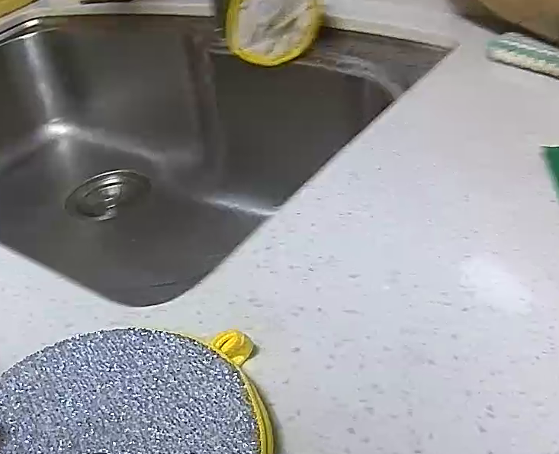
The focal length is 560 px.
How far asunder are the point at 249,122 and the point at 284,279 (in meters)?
0.385

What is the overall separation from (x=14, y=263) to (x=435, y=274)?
0.666 feet

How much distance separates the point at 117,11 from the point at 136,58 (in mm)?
79

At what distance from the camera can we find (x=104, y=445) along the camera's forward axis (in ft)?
0.489

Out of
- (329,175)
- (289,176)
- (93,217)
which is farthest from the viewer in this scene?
(93,217)

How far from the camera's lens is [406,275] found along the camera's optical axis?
0.242 metres

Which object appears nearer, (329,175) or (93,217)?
(329,175)

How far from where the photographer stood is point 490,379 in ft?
0.639

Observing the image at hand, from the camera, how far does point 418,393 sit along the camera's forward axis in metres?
0.192

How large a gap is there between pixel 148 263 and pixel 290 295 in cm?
39.9

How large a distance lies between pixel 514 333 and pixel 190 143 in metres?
0.550

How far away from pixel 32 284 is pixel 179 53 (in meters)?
0.467

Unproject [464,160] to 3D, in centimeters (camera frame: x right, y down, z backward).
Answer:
(10.6, -4.1, -31.7)

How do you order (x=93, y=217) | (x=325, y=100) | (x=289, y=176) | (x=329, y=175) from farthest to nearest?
1. (x=93, y=217)
2. (x=289, y=176)
3. (x=325, y=100)
4. (x=329, y=175)

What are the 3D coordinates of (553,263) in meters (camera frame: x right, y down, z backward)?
(0.127, 0.012, -0.243)

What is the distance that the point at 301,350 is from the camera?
0.692 feet

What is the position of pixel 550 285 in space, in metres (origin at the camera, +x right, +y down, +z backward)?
(0.121, 0.021, -0.232)

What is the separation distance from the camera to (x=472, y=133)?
1.122ft

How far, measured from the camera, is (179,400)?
6.31 inches

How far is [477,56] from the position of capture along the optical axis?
0.453 metres

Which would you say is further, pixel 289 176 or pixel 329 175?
pixel 289 176

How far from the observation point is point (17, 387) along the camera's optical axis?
0.165 m

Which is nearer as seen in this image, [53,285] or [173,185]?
[53,285]
